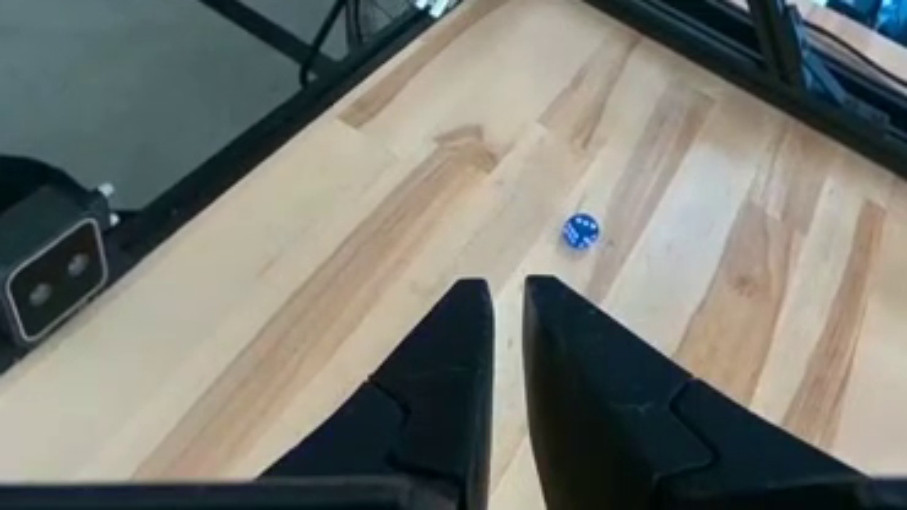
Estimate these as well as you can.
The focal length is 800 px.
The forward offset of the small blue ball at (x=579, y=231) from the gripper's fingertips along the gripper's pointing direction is 30 cm.
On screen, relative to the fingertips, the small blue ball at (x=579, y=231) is higher.
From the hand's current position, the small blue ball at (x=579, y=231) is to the right.
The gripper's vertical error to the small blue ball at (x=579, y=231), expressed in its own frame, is 12 cm down.
